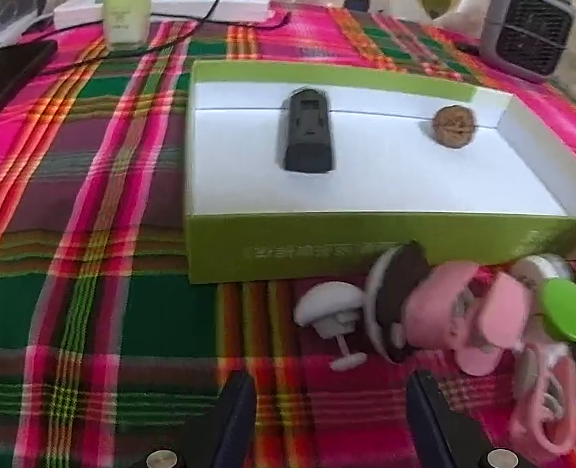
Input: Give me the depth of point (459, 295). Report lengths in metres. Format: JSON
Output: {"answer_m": 0.141}
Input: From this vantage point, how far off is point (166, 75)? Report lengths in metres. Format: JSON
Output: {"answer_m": 0.296}
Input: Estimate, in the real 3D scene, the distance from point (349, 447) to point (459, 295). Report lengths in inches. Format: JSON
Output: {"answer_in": 2.6}
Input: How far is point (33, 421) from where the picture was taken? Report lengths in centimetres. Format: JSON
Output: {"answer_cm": 11.3}
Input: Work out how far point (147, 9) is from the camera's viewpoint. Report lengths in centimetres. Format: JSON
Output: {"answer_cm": 32.6}
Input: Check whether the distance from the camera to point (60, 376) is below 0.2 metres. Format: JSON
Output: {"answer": true}
